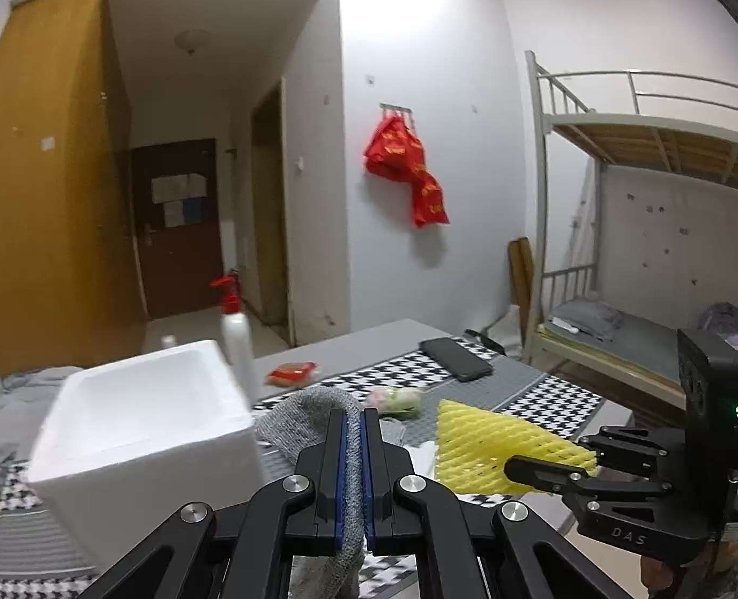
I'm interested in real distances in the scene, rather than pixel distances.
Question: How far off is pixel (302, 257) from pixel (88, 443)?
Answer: around 1.9 m

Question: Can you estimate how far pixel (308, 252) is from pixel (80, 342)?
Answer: around 1.4 m

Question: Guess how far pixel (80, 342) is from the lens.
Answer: around 1.0 m

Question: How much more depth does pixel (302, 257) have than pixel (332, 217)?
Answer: around 0.4 m

